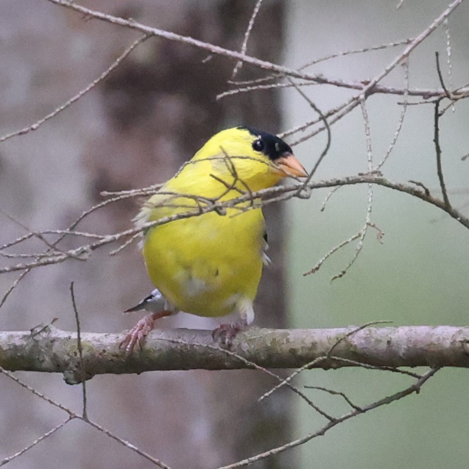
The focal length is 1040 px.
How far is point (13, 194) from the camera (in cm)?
48.6
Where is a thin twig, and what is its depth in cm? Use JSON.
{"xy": [80, 353], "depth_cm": 35.7}
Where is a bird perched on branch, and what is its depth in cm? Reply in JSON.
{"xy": [212, 231], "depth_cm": 41.2}
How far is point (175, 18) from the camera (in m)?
0.486
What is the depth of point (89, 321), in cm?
48.8
